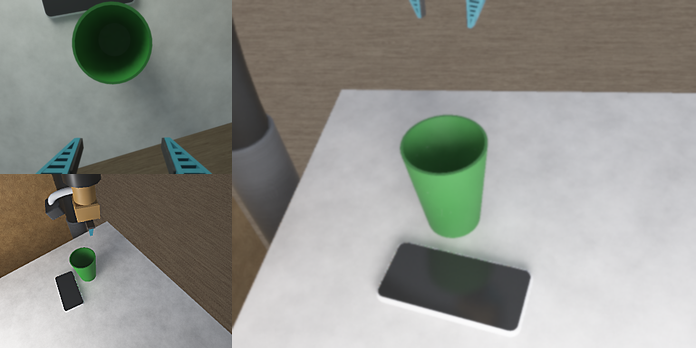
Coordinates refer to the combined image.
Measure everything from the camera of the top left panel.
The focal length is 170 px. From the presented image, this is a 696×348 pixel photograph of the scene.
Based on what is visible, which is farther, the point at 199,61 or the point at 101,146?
the point at 101,146

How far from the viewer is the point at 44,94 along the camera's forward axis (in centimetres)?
32.2

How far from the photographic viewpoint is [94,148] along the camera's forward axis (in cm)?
36.2

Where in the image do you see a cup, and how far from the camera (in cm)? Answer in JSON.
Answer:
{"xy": [112, 42], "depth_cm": 28.5}

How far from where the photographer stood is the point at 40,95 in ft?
1.059

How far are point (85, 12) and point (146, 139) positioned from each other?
0.278 m

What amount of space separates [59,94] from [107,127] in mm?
117

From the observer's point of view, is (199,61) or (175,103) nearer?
(199,61)

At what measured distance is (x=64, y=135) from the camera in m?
0.351

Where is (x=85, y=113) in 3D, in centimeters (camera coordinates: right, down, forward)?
(-6.1, 5.3, 33.4)

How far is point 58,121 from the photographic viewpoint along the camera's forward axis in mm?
341

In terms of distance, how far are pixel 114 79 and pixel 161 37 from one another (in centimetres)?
14.0

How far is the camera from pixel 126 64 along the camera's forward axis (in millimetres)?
234

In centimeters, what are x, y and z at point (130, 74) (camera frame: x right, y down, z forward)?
(1.7, -1.4, 19.4)

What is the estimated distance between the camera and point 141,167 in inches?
50.19

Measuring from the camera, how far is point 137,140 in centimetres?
35.3

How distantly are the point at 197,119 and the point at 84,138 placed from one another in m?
0.236

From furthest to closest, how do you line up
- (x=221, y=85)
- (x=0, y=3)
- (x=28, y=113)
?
(x=28, y=113), (x=221, y=85), (x=0, y=3)
